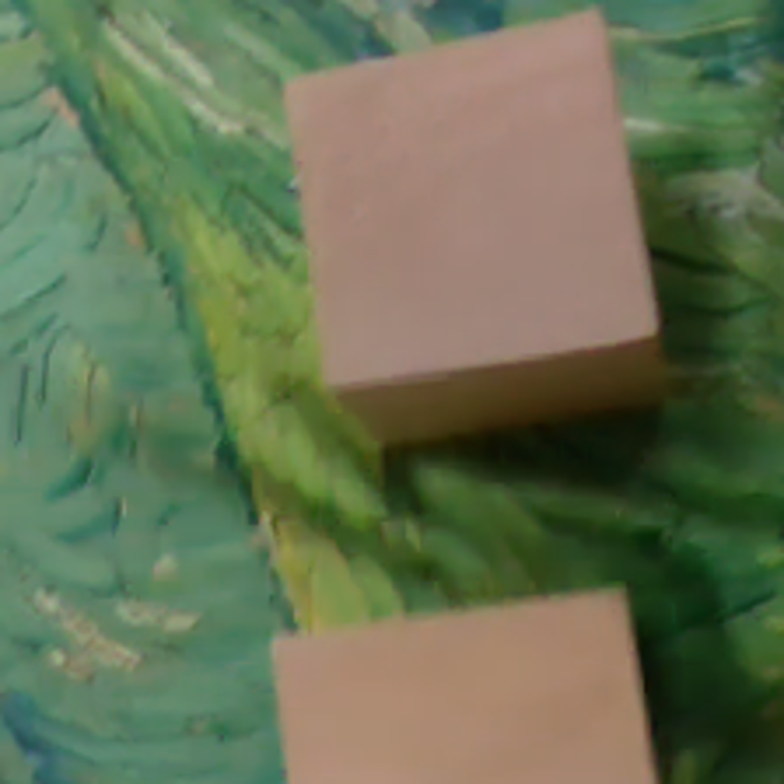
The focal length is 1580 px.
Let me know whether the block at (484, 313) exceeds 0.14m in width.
No
